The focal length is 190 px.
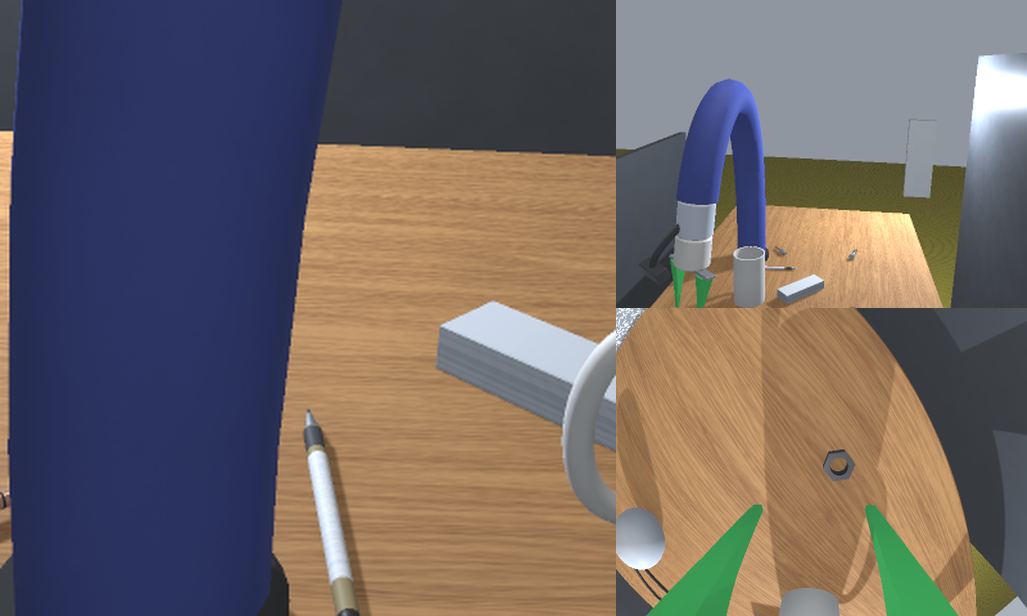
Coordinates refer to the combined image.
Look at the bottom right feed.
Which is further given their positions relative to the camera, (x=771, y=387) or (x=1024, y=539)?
(x=1024, y=539)

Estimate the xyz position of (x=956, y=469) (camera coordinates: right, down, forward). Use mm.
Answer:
(422, 15, 480)

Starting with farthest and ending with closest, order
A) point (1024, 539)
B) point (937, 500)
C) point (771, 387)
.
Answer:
point (1024, 539), point (937, 500), point (771, 387)

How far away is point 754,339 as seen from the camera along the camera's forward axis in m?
0.112

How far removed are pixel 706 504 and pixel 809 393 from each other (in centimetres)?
12.7

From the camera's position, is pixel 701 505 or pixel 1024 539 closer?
pixel 701 505

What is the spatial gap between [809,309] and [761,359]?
5.2cm

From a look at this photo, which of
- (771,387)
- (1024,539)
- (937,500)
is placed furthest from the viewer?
(1024,539)

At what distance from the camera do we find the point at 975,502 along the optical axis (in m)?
0.438

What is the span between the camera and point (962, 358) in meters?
0.223

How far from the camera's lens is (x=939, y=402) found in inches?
15.19

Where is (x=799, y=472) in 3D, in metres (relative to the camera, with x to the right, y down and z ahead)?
(-0.016, 0.008, 0.137)

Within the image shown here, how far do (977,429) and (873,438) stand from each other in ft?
1.103

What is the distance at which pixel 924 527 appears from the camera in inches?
5.88

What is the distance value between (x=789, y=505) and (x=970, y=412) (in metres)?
0.387

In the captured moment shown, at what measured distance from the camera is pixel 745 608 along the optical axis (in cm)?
18.3

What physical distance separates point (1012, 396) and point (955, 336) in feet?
0.434

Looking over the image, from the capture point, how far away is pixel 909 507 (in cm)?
14.4

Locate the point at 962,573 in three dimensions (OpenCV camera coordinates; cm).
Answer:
(19.5, 14.9, 17.1)

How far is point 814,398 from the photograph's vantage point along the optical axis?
124mm

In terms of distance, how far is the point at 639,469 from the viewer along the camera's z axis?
136 mm

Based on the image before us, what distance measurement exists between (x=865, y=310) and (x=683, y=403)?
49.5 centimetres
